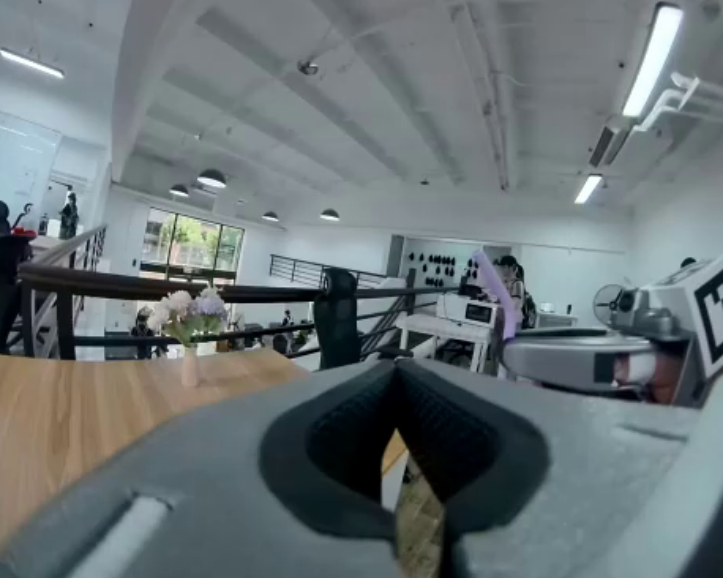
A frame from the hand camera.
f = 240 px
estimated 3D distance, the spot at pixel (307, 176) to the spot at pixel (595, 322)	8.07 m
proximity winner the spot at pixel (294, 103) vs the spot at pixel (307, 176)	the spot at pixel (294, 103)
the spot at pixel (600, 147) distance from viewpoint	1.60 m
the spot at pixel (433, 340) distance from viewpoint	3.56 m
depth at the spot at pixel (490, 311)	2.24 m
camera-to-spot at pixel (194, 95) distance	2.91 m
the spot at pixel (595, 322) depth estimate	3.59 m
